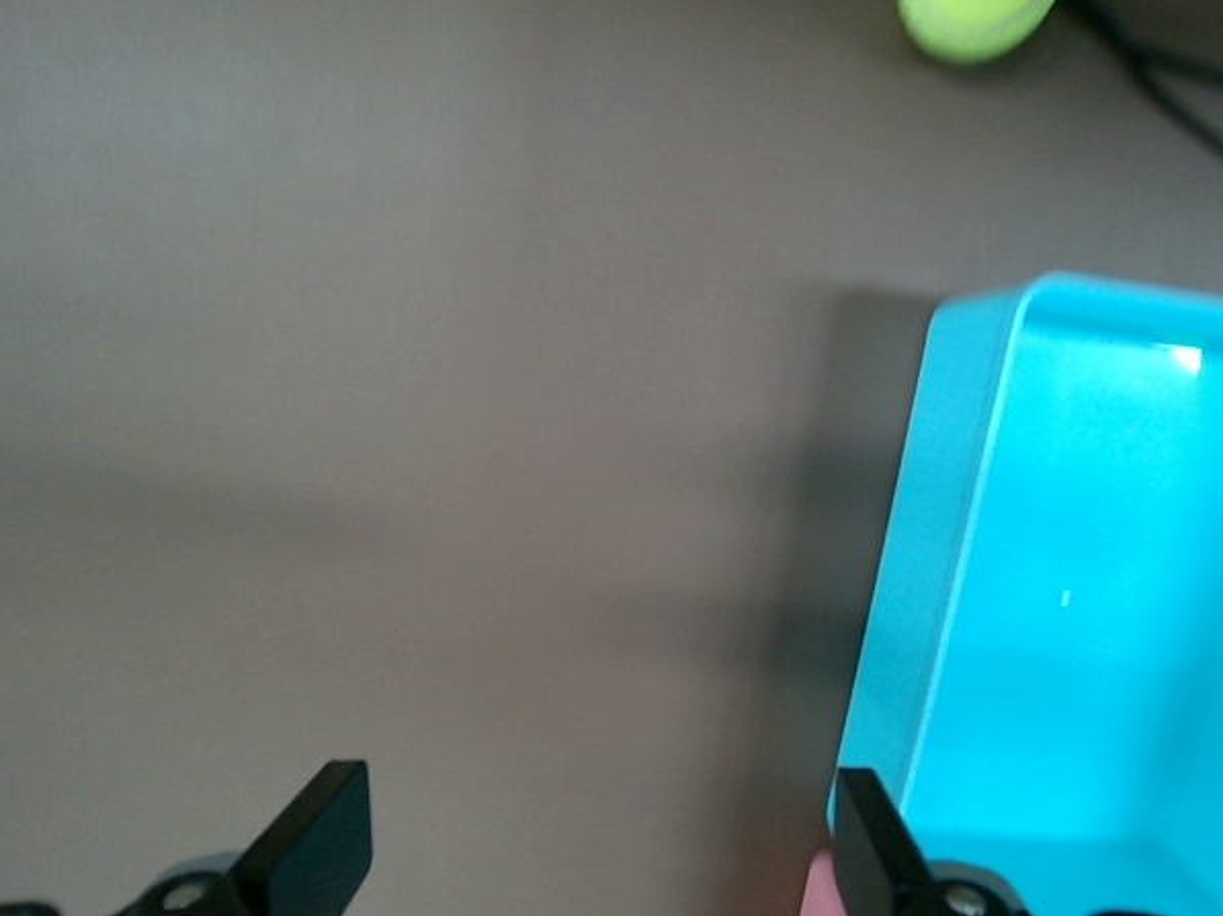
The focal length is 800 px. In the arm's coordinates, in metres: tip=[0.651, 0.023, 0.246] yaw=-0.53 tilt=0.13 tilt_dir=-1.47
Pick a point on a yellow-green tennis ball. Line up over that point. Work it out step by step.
Yellow-green tennis ball: pixel (963, 31)
Where the gripper would land: (596, 505)
Offset right in the image ≈ 0.157 m
Offset up in the image ≈ 0.208 m
Image right, in the arm's axes = (cos(yaw), sin(yaw)) = (cos(-0.53), sin(-0.53)) = (0.863, -0.506)
Image up, in the arm's axes = (-sin(yaw), cos(yaw)) = (0.506, 0.863)
Move = offset right × image right + offset up × image up = 0.157 × (0.863, -0.506) + 0.208 × (0.506, 0.863) = (0.241, 0.100) m
New position = tip + move = (0.651, 0.023) + (0.241, 0.100) = (0.892, 0.123) m
Distance to move = √(0.241² + 0.100²) = 0.261 m
Lined up before moving (within 0.02 m)? 0.261 ≥ 0.02, so no
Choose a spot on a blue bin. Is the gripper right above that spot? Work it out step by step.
Blue bin: pixel (1080, 716)
Where the gripper would land: (596, 505)
Offset right in the image ≈ 0.281 m
Offset up in the image ≈ -0.139 m
Image right, in the arm's axes = (cos(yaw), sin(yaw)) = (cos(-0.53), sin(-0.53)) = (0.863, -0.506)
Image up, in the arm's axes = (-sin(yaw), cos(yaw)) = (0.506, 0.863)
Move = offset right × image right + offset up × image up = 0.281 × (0.863, -0.506) + (-0.139) × (0.506, 0.863) = (0.172, -0.262) m
New position = tip + move = (0.651, 0.023) + (0.172, -0.262) = (0.823, -0.239) m
Distance to move = √(0.172² + (-0.262)²) = 0.313 m
Lined up (within 0.02 m)? 0.313 ≥ 0.02, so no
